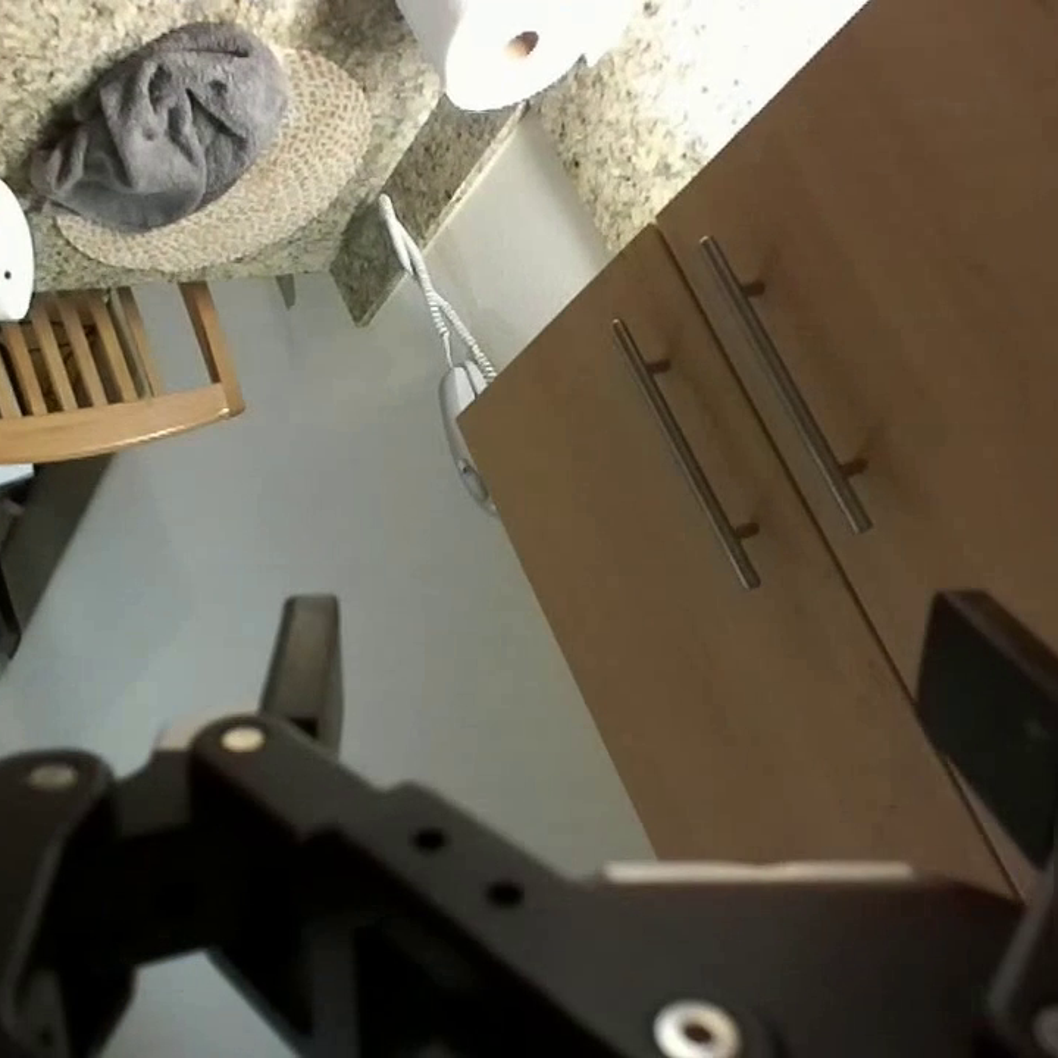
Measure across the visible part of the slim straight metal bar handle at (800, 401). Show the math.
Real size ≈ 19.8 cm
Opposite edges: (716, 242), (869, 529)
Size in pixels = √((869 − 716)² + (529 − 242)²) = 325 px
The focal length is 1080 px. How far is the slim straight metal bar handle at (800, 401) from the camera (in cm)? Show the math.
Depth = focal length × real size / size in pixels = 1080 × 19.8 / 325 = 65.8 cm
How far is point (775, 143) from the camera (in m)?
0.644
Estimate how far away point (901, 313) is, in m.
0.603
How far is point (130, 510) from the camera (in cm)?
248.5
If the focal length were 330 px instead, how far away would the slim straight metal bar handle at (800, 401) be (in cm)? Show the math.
Depth = focal length × real size / size in pixels = 330 × 19.8 / 325 = 20.1 cm
